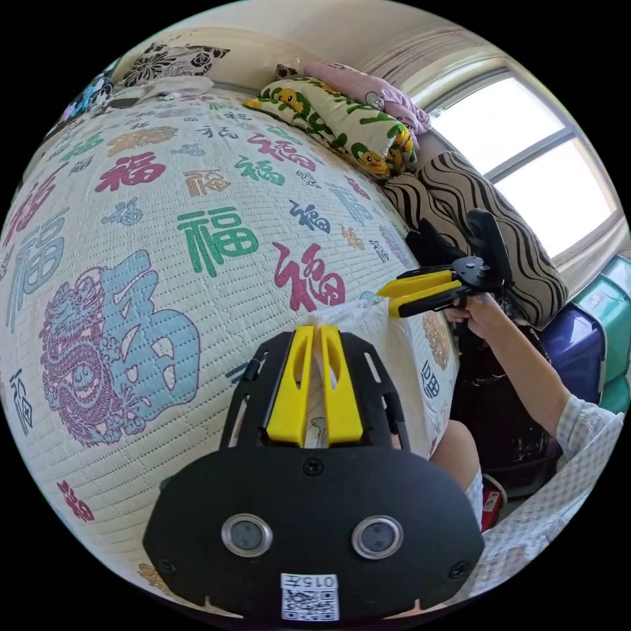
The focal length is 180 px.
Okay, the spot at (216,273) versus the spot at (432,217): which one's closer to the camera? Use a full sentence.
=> Between the spot at (216,273) and the spot at (432,217), the one more in the foreground is the spot at (216,273).
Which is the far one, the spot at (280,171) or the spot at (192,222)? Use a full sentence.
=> Checking the spot at (280,171) against the spot at (192,222), the farther from the camera turns out to be the spot at (280,171).
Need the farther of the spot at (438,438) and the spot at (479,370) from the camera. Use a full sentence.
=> Of the spot at (438,438) and the spot at (479,370), the one with the larger depth is the spot at (479,370).
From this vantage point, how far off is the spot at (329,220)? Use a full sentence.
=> The spot at (329,220) has a depth from the camera of 31.9 centimeters.
